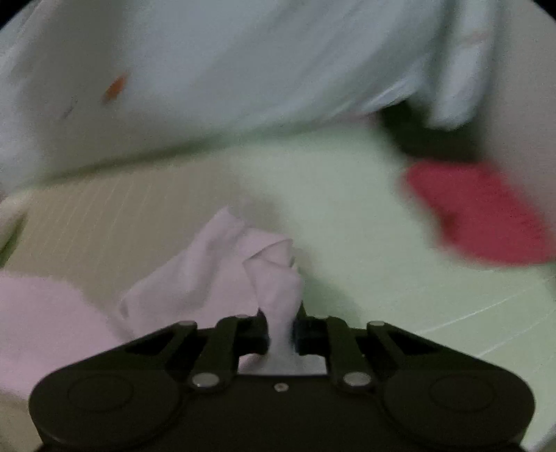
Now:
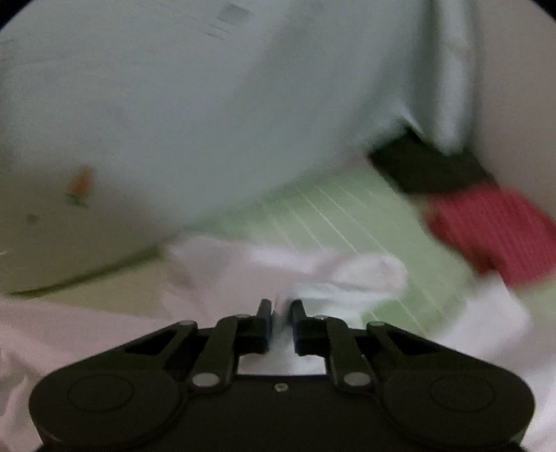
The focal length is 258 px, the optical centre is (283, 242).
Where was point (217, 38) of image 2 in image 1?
out of view
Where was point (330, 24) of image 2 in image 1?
out of view
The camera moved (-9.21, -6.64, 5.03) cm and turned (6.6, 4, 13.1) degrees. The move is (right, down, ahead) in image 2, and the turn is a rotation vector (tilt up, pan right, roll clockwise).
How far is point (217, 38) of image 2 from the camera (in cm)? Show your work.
Same point in image 1: out of view, so can't triangulate
Depth by eye ≈ 20.7 cm
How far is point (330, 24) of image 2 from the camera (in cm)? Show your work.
Same point in image 1: out of view, so can't triangulate
Depth by eye ≈ 24.6 cm
